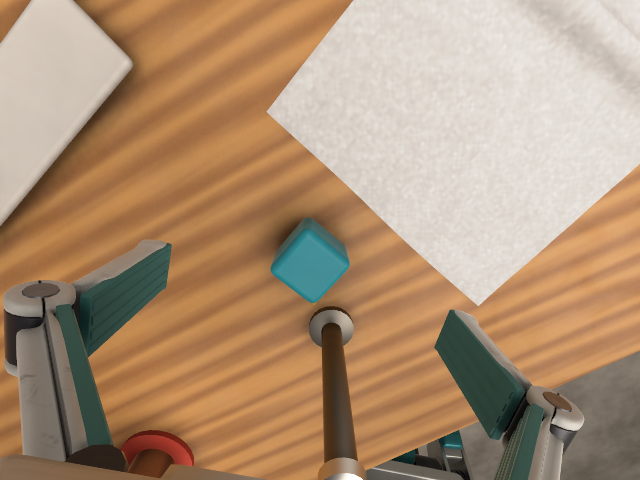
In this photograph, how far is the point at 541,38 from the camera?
8.13 inches

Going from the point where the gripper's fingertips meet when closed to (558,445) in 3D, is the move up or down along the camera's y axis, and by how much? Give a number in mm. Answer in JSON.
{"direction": "down", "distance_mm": 36}

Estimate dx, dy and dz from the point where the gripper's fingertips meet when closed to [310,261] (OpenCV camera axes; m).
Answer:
(-0.001, -0.016, 0.038)

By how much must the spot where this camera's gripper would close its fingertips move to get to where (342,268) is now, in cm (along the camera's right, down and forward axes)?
(1.9, -1.2, 4.0)

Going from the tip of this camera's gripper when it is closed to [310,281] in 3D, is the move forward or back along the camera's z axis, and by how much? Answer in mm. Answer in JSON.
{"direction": "forward", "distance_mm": 42}

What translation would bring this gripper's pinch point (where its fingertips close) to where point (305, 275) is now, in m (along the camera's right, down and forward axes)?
(-0.004, -0.007, 0.041)

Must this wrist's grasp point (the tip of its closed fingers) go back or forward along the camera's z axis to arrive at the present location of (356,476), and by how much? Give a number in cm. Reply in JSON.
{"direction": "back", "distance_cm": 3.2}

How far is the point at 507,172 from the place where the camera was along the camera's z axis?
231 millimetres

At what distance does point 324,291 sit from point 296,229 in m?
0.05

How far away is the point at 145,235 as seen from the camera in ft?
0.80

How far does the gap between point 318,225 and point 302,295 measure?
0.166 ft

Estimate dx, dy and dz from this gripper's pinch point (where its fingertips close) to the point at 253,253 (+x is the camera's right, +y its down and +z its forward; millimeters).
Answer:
(-45, -20, 78)

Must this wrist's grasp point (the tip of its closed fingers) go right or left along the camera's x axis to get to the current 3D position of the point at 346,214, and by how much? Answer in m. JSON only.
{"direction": "right", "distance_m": 0.024}

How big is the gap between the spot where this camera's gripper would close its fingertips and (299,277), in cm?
4.2

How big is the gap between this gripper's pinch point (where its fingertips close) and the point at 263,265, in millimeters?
90

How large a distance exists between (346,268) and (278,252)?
0.05 metres

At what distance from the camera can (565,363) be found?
279 mm

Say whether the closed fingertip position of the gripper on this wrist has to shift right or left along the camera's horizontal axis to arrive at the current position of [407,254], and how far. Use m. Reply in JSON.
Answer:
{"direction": "right", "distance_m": 0.072}

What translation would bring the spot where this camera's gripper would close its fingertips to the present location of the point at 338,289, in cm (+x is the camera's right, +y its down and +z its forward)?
(2.0, 0.9, 8.8)

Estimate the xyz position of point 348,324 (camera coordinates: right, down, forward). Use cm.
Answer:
(2.3, 6.7, 25.9)
